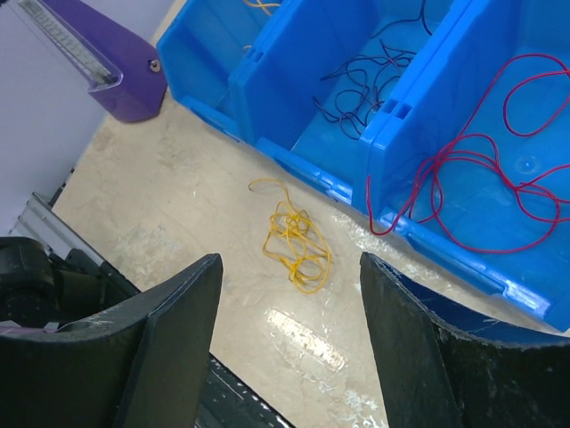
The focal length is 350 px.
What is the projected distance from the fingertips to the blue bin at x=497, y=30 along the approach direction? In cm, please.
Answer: It's 20.2 cm.
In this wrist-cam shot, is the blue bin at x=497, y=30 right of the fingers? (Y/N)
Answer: Y.
